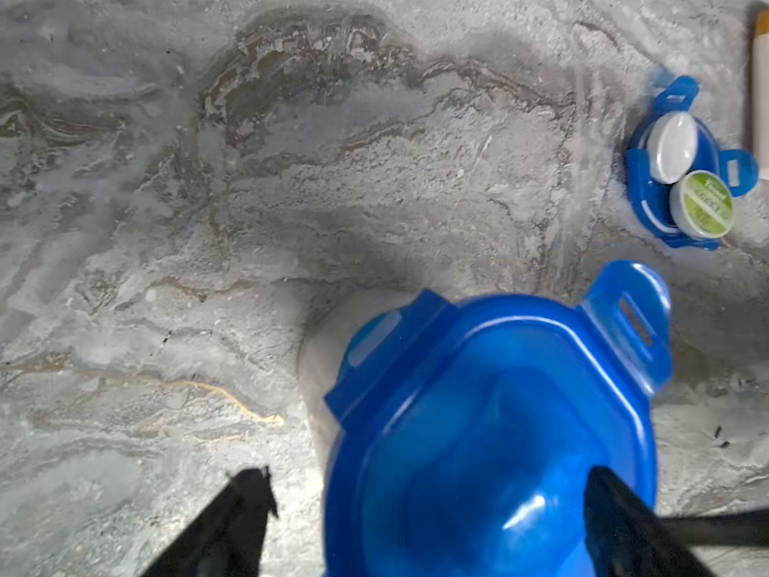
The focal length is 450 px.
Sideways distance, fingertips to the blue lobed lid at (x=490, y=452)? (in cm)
1.5 cm to the right
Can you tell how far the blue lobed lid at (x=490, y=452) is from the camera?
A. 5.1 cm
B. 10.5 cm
B.
